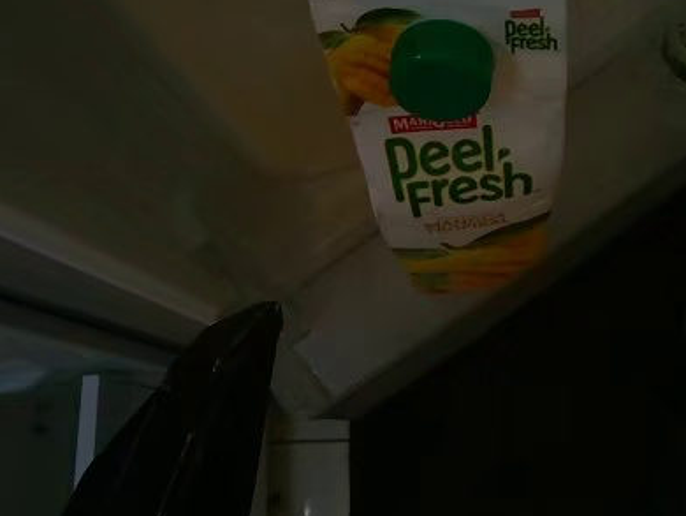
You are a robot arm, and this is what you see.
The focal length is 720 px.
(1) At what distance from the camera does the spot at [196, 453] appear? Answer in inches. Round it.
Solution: 3 inches
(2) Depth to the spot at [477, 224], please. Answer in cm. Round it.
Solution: 20 centimetres
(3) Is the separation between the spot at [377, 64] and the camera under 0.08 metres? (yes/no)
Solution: no
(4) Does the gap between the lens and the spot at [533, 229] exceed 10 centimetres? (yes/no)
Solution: yes
